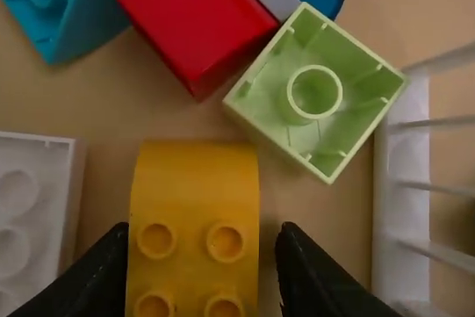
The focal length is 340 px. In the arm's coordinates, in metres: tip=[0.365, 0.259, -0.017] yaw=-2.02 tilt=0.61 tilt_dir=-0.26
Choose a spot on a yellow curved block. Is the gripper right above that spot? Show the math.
Yellow curved block: pixel (192, 254)
Spot straight below the gripper: (203, 241)
Offset right in the image ~ 0.000 m
Offset up in the image ~ 0.000 m
Image right, in the arm's axes = (cos(yaw), sin(yaw)) = (cos(-2.02), sin(-2.02)) = (-0.434, -0.901)
Image up, in the arm's axes = (-sin(yaw), cos(yaw)) = (0.901, -0.434)
Move = offset right * image right + offset up * image up = 0.000 * (-0.434, -0.901) + 0.000 * (0.901, -0.434) = (0.000, 0.000) m
New position = tip + move = (0.365, 0.259) + (0.000, 0.000) = (0.365, 0.259) m
Distance to move = sqrt(0.000**2 + 0.000**2) = 0.000 m
Lined up (within 0.02 m)? 0.000 < 0.02, so yes
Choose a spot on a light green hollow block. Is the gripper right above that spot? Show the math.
Light green hollow block: pixel (318, 91)
Spot straight below the gripper: (203, 241)
Offset right in the image ~ 0.031 m
Offset up in the image ~ 0.039 m
Image right, in the arm's axes = (cos(yaw), sin(yaw)) = (cos(-2.02), sin(-2.02)) = (-0.434, -0.901)
Image up, in the arm's axes = (-sin(yaw), cos(yaw)) = (0.901, -0.434)
Move = offset right * image right + offset up * image up = 0.031 * (-0.434, -0.901) + 0.039 * (0.901, -0.434) = (0.022, -0.045) m
New position = tip + move = (0.365, 0.259) + (0.022, -0.045) = (0.387, 0.214) m
Distance to move = sqrt(0.022**2 + (-0.045)**2) = 0.050 m
Lined up (within 0.02 m)? 0.050 >= 0.02, so no
